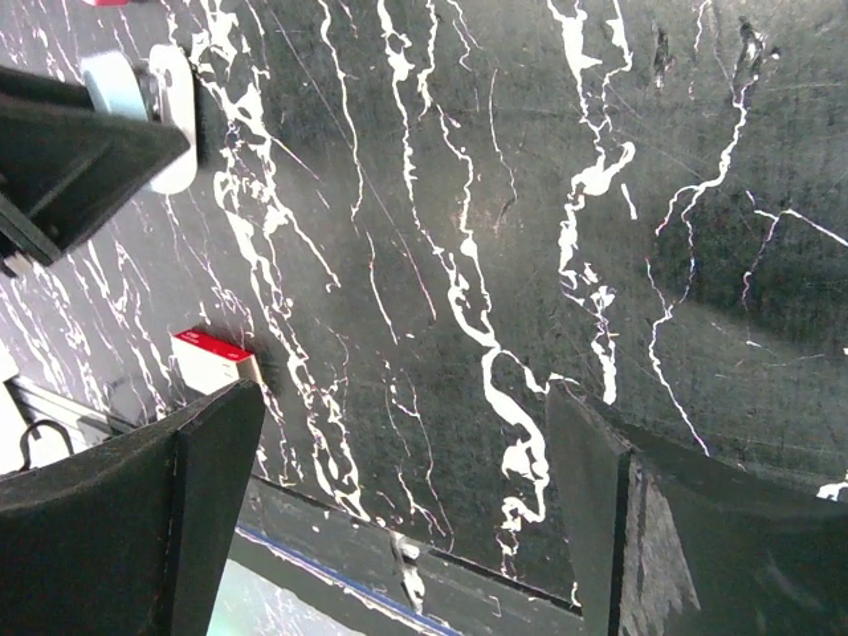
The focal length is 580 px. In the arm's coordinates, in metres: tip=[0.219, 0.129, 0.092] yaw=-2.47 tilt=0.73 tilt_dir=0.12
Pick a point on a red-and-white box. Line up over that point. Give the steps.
Red-and-white box: at (216, 363)
Going straight down, the gripper lands at: (543, 284)
Error right in the image: about -0.199 m
Error up in the image: about -0.104 m
Image right, in the arm's axes = (cos(yaw), sin(yaw)) = (cos(-2.47), sin(-2.47)) = (-0.783, -0.622)
Image up, in the arm's axes = (-sin(yaw), cos(yaw)) = (0.622, -0.783)
Move = error right * image right + error up * image up = -0.199 * (-0.783, -0.622) + (-0.104) * (0.622, -0.783) = (0.091, 0.205) m
New position = tip + move = (0.219, 0.129) + (0.091, 0.205) = (0.310, 0.334) m
Length of the move = sqrt(0.091^2 + 0.205^2) = 0.224 m
Already lined up (within 0.02 m)? 0.224 >= 0.02, so no
